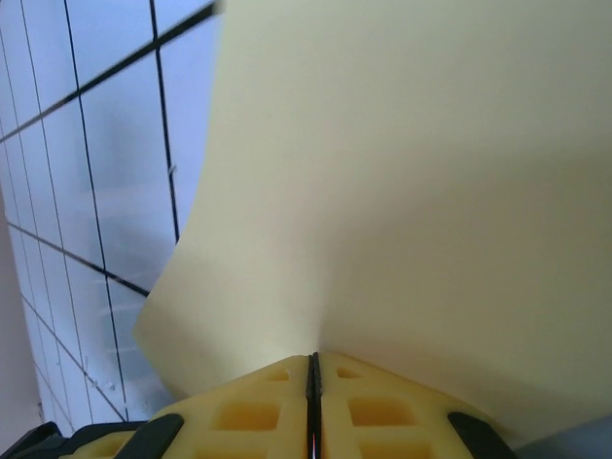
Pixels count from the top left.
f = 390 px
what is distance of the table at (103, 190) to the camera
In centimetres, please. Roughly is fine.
approximately 20 centimetres

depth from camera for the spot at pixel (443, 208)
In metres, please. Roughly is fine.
approximately 0.07 metres

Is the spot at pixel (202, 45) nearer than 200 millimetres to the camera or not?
yep

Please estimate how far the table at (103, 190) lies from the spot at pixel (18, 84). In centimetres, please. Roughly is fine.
approximately 20 centimetres

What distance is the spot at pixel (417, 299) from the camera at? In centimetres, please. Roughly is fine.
approximately 7 centimetres

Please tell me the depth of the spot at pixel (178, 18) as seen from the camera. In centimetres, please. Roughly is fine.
approximately 12 centimetres

